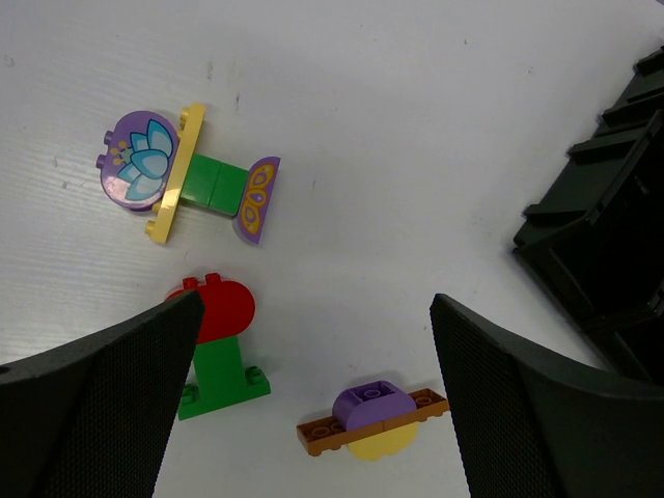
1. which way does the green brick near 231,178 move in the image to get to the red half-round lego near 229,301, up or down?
down
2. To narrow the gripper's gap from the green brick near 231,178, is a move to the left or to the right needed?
left
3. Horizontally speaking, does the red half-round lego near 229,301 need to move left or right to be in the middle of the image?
right
